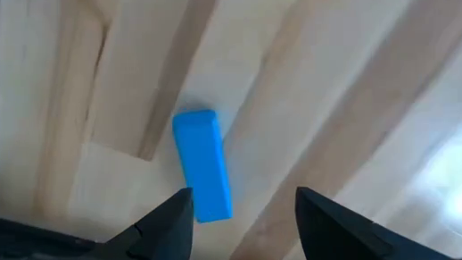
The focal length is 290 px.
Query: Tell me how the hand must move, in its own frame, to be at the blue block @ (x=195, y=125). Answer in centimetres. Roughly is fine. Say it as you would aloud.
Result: left by two centimetres / up by one centimetre / forward by six centimetres
